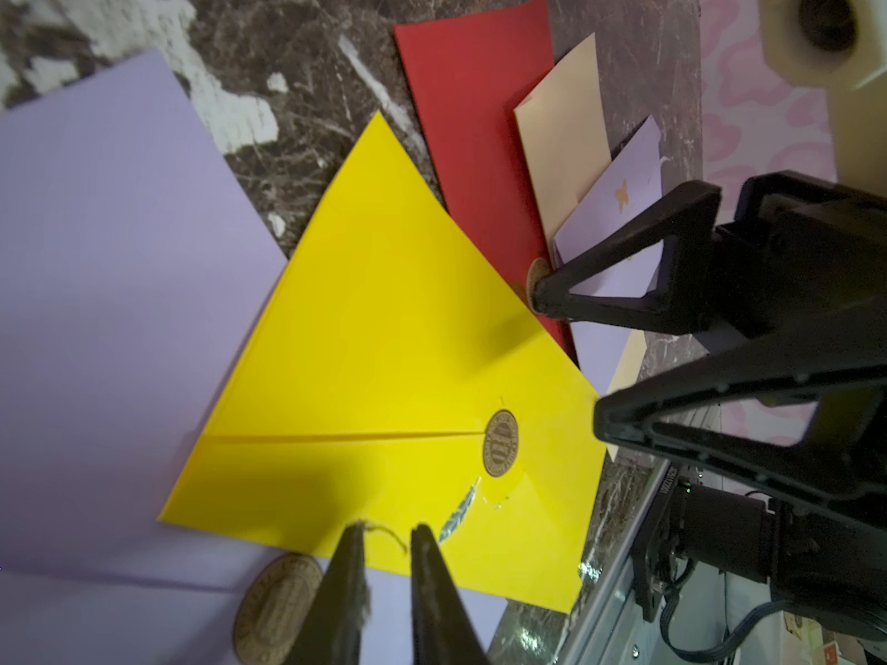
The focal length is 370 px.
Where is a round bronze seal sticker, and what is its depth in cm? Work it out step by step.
Location: (503, 433)
Opposite edges: (498, 476), (503, 410)
Size in the image = √((503 − 498)² + (476 − 410)²) = 66 px
Actual size ≈ 2.7 cm
Depth = focal length × actual size / size in the image = 370 × 2.7 / 66 = 15.1 cm
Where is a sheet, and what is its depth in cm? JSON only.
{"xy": [477, 61], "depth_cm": 14.6}
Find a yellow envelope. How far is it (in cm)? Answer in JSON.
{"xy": [395, 350], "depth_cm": 12.1}
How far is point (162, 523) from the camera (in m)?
0.079
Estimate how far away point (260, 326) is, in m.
0.092
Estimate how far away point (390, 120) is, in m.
0.119
